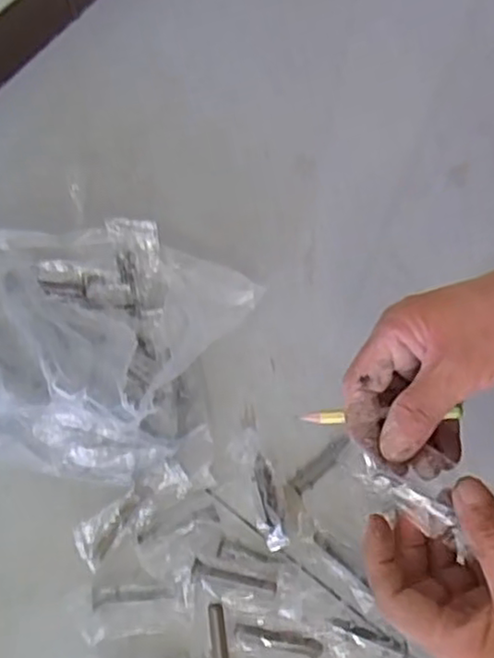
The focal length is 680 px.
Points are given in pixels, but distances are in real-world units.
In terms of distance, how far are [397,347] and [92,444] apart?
0.224m

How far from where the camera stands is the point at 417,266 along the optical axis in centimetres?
58.7

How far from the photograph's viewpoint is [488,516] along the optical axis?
33.2cm

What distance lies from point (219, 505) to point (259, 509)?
32mm

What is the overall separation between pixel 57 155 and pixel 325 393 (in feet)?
1.030

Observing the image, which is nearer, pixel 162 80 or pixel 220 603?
pixel 220 603

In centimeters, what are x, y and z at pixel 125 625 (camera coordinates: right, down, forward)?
(-8.4, 20.4, 45.0)

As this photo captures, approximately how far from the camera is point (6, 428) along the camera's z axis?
1.544ft

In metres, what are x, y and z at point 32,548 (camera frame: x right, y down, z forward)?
(-0.158, 0.162, 0.480)

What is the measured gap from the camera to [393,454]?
363 millimetres

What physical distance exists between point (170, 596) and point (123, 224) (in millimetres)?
282

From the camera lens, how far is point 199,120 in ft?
2.098

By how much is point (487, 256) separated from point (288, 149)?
19.8 cm

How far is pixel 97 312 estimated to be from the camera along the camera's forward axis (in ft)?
1.737

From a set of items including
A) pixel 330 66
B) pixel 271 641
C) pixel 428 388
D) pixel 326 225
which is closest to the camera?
pixel 428 388

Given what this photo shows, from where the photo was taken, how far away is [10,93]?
2.075ft

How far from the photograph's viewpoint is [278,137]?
633 mm

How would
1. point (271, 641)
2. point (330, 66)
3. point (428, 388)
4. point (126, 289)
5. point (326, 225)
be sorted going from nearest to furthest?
point (428, 388) → point (271, 641) → point (126, 289) → point (326, 225) → point (330, 66)

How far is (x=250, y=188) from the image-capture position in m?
0.611

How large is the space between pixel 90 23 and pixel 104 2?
0.035m

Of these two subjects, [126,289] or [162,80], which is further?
[162,80]

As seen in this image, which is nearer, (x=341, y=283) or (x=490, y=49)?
(x=341, y=283)

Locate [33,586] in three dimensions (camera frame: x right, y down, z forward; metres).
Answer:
(-0.155, 0.187, 0.472)
